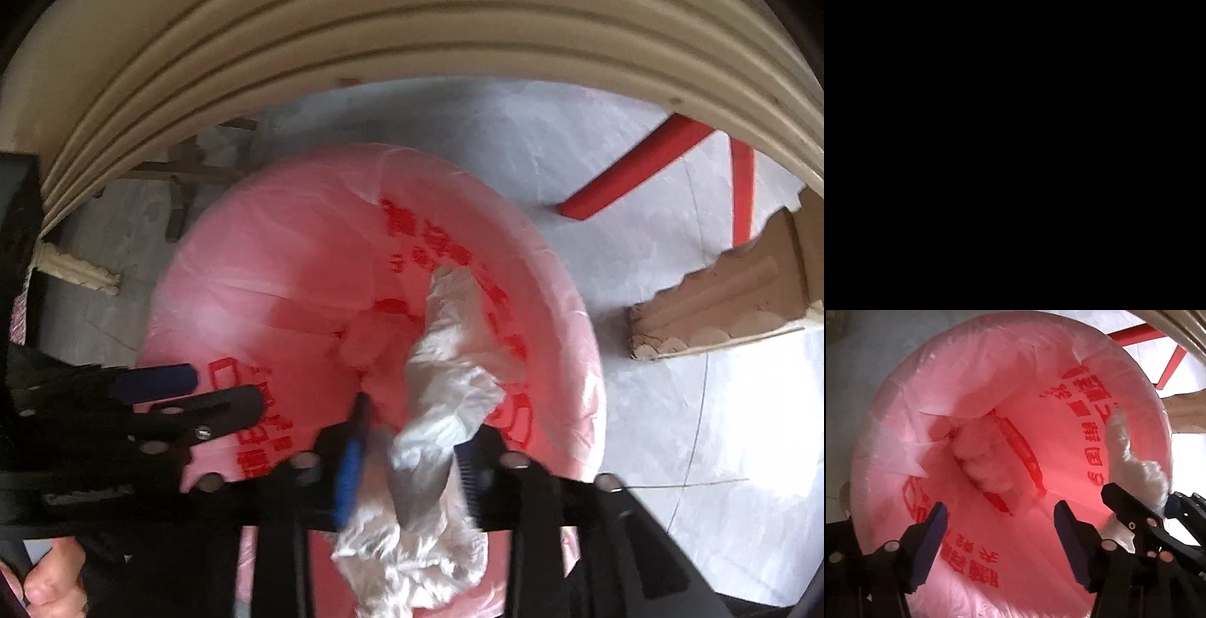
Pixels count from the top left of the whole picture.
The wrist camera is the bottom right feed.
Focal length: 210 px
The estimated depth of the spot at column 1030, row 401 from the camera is 24.2 centimetres.
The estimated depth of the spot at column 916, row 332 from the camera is 31.7 centimetres.
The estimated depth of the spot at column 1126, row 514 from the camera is 12.4 centimetres.
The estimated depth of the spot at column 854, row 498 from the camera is 8.7 centimetres.
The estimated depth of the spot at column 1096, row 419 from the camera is 21.7 centimetres.
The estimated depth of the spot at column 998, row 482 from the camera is 34.2 centimetres.
